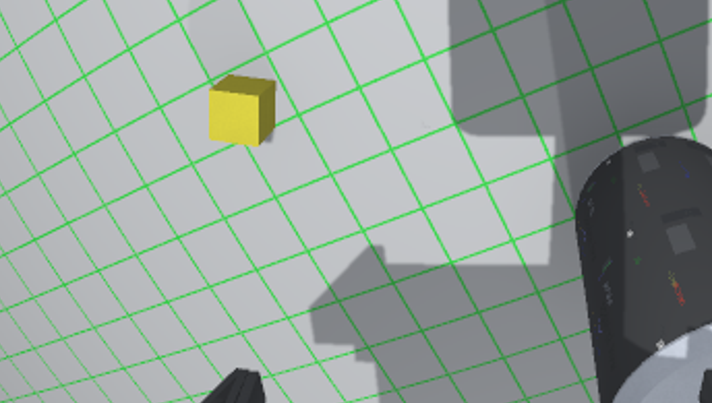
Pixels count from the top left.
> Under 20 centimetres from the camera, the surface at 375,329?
No.
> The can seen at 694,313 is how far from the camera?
15 centimetres.
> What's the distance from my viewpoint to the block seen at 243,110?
25 centimetres.
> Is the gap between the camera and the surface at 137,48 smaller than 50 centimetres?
Yes.
